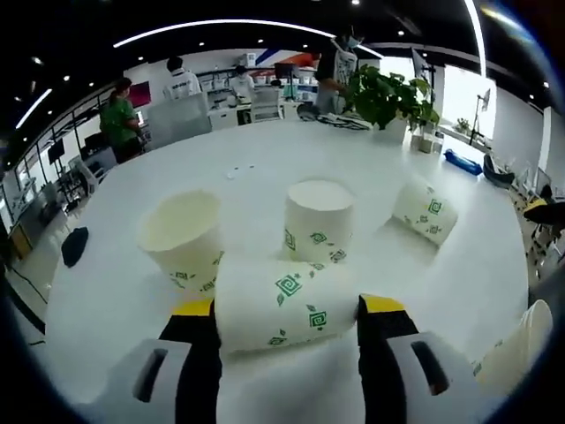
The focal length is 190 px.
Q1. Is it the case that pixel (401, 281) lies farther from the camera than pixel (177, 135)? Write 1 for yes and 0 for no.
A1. 0

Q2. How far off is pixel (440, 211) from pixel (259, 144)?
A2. It comes to 51.2 cm.

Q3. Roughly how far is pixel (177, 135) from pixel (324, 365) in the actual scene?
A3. The distance is about 143.1 cm.

